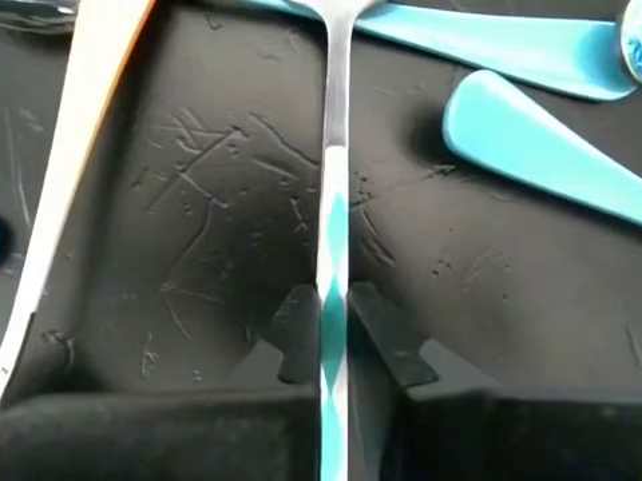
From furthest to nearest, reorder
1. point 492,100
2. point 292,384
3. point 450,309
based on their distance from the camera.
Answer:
point 450,309, point 492,100, point 292,384

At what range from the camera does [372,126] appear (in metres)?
0.102

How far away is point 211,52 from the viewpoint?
0.315 ft

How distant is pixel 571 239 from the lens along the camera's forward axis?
0.362 ft

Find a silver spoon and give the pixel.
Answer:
(332, 159)

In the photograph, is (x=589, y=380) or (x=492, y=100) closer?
(x=492, y=100)

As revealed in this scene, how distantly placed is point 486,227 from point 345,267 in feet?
0.117

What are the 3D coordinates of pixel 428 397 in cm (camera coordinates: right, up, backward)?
(1.4, -2.1, -5.9)

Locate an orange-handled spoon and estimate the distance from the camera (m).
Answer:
[80, 147], 0.094 m

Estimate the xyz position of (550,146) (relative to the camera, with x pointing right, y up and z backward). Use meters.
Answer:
(0.047, 0.019, -0.093)

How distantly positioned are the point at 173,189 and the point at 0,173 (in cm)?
4.0

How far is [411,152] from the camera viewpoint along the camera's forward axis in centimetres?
10.3

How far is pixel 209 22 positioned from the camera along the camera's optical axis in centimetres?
9.5

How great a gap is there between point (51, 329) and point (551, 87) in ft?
0.430

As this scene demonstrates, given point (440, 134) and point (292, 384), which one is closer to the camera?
point (292, 384)

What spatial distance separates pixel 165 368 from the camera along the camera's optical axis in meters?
0.105

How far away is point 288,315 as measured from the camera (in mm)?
85

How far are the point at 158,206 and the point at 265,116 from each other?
33 mm

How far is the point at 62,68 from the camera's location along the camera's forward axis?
0.093m
